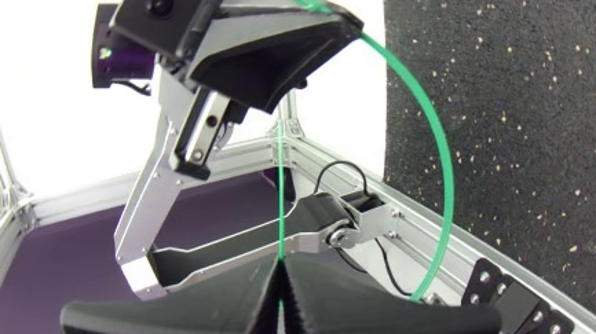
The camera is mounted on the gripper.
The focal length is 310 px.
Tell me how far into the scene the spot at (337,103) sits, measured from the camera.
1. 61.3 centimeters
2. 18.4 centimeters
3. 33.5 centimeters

1. 61.3 centimeters

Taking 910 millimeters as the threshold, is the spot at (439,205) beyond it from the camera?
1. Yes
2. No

2. No

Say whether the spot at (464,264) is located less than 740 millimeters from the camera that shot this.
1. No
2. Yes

2. Yes

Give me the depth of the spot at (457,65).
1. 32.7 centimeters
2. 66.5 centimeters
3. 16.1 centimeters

1. 32.7 centimeters

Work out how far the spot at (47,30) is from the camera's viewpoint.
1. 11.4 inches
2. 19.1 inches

2. 19.1 inches

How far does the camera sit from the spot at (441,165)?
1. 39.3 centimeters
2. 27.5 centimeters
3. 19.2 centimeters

1. 39.3 centimeters

